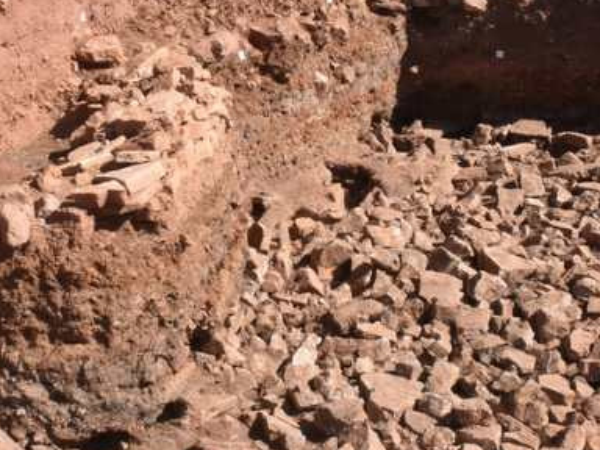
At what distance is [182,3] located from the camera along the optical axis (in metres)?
9.35

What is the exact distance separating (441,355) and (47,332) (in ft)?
8.49

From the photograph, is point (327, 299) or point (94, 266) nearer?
point (94, 266)

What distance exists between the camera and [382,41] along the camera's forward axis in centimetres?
1104

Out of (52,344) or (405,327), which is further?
(405,327)

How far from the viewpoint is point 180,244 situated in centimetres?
724

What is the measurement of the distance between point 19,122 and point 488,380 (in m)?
3.63

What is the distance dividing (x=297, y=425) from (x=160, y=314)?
1.08 metres

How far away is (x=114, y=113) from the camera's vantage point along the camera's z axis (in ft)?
25.1

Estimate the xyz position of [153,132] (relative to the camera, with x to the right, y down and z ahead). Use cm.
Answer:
(-93, -59, 725)

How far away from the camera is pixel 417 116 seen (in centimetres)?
1153

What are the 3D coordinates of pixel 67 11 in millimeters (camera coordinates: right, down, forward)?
(-1740, -1595, 8437)

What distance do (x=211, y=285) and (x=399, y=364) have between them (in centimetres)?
135

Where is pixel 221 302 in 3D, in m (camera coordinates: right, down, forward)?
(-0.54, 0.52, 7.88)

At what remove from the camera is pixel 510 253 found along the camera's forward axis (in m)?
8.82

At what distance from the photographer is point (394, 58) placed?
11.2 m

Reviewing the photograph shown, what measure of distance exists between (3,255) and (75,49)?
247 cm

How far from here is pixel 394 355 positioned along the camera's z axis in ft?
25.3

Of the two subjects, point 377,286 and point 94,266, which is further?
point 377,286

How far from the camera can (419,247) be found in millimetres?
8977

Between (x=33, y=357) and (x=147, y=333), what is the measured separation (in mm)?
706
